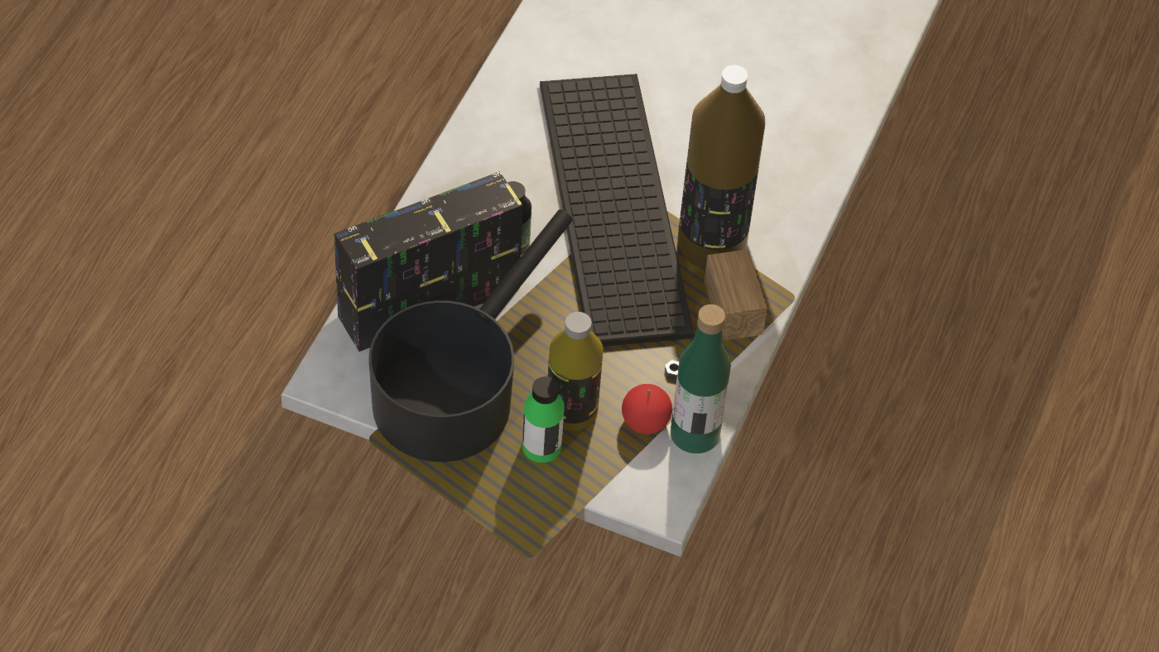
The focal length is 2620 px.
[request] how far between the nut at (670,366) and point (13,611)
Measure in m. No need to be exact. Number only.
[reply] 1.2
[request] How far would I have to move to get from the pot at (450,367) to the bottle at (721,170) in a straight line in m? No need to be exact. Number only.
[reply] 0.4
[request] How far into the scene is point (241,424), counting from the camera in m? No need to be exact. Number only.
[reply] 4.0
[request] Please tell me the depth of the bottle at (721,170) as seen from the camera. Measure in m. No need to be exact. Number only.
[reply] 3.1
